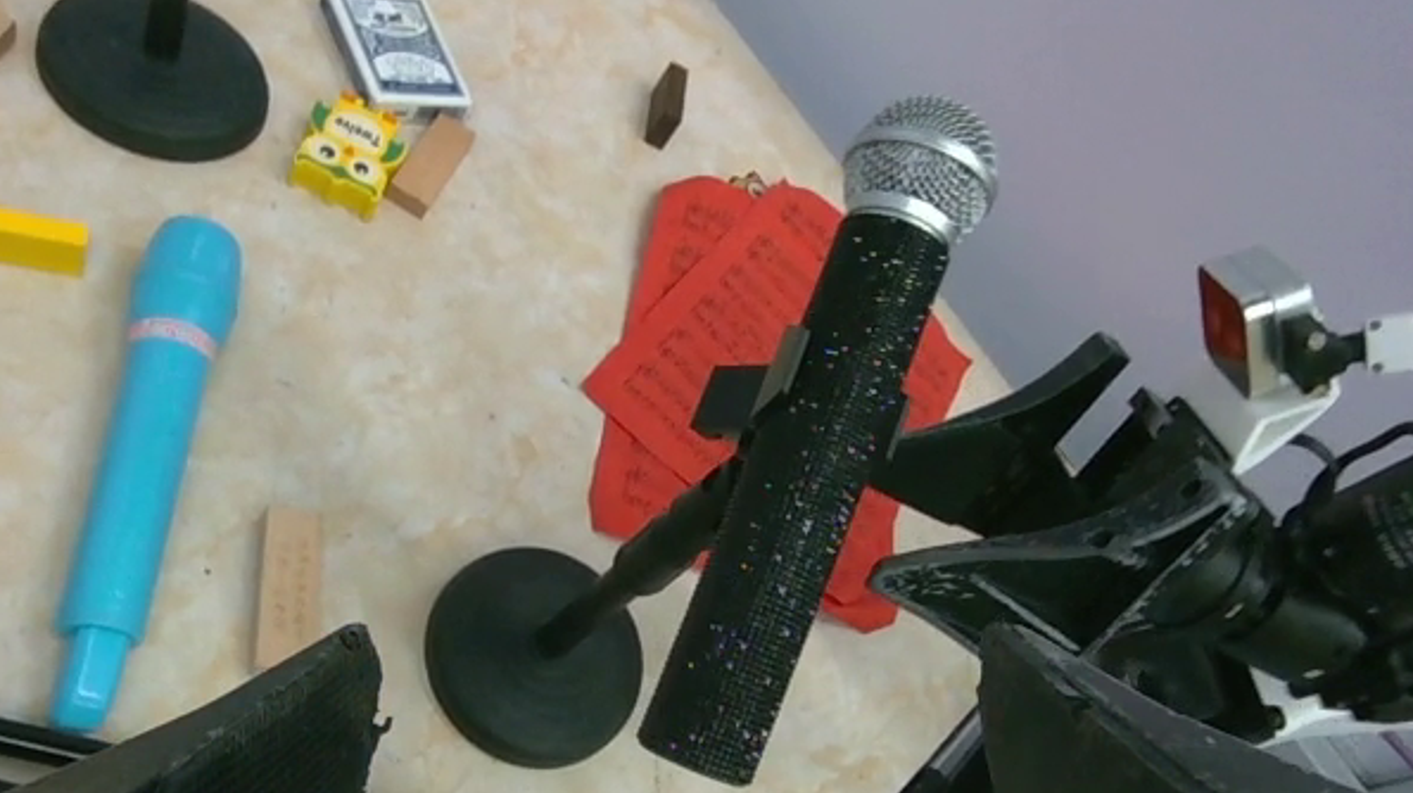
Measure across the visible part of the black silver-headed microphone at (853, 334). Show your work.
Actual span ≈ 22.9 cm
Edge pixels: (675, 763), (950, 103)
Apparent span = √((950 - 675)² + (763 - 103)²) = 715 px
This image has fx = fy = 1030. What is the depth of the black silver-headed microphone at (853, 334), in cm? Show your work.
Distance from the camera = focal length × actual span / apparent span = 1030 × 22.9 / 715 = 33.0 cm
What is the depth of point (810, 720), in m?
0.576
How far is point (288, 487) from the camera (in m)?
0.481
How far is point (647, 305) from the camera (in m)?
0.649
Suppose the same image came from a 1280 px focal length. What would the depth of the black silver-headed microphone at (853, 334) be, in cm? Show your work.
Distance from the camera = focal length × actual span / apparent span = 1280 × 22.9 / 715 = 41.0 cm
